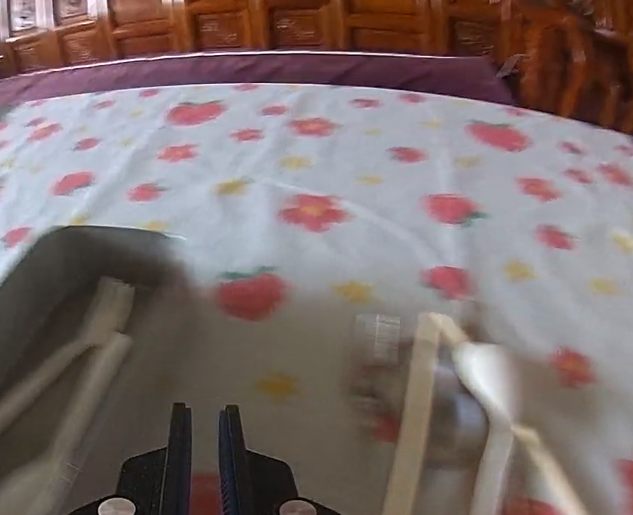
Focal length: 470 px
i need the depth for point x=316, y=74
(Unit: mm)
Looks like 1000 mm.
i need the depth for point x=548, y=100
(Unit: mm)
Looks like 787 mm.
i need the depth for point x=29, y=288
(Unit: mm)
Looks like 279 mm.
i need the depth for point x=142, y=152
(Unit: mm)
Looks like 495 mm.
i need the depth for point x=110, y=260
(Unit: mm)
Looks like 304 mm.
